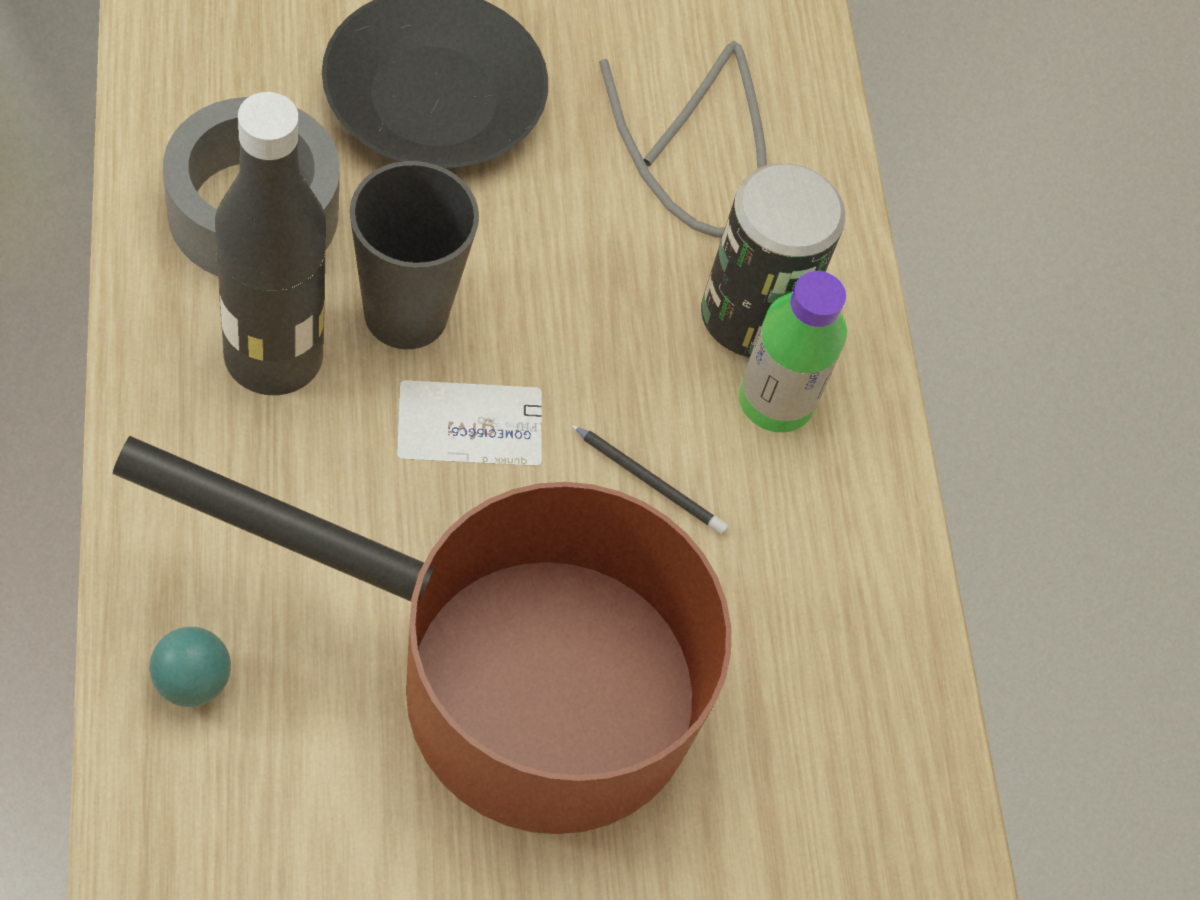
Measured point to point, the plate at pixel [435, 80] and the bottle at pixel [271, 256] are 29cm apart.
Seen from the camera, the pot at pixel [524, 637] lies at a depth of 114cm.
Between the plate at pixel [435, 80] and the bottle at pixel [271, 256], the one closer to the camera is the bottle.
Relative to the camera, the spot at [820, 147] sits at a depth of 134cm.
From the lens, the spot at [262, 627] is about 113cm away.
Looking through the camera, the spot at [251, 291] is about 110cm away.
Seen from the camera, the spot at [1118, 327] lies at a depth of 209cm.
